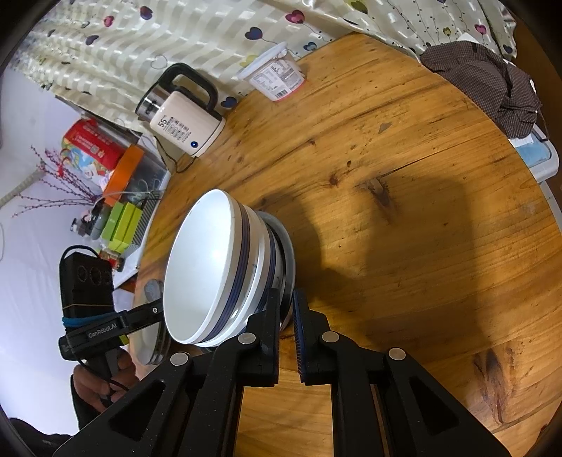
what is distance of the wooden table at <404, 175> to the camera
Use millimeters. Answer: 145 millimeters
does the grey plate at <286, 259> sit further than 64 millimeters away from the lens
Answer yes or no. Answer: yes
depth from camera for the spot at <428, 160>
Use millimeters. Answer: 133 millimeters
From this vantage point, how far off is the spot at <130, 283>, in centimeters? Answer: 106.7 centimeters
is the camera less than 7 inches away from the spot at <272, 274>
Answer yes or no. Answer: yes
